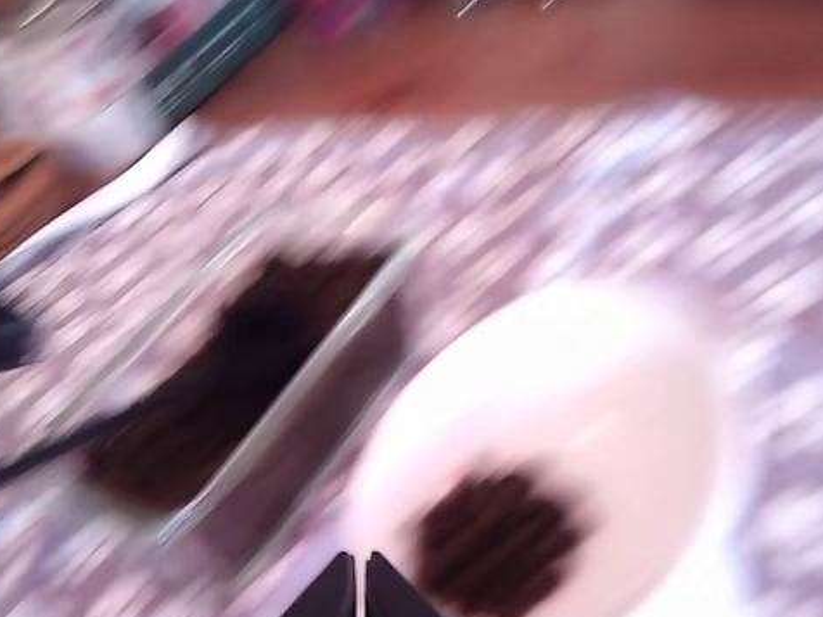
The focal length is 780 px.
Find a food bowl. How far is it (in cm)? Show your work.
Position in the image: (586, 382)
Edges: (434, 360), (739, 607)
Apparent size = √((739 - 434)² + (607 - 360)²) = 392 px
Real size ≈ 13.1 cm
Depth = focal length × real size / apparent size = 780 × 13.1 / 392 = 26.1 cm
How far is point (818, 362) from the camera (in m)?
0.306
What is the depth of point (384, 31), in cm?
69.3
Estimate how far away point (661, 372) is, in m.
0.240
